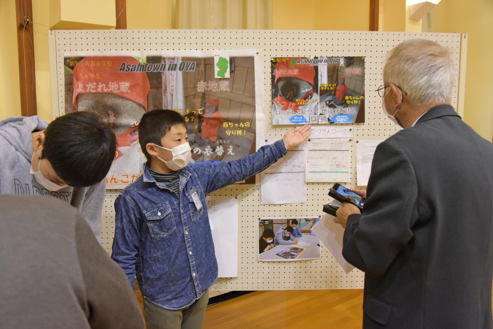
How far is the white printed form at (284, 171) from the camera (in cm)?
186.8
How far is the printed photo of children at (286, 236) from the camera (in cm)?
189.9
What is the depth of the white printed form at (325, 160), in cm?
186.1
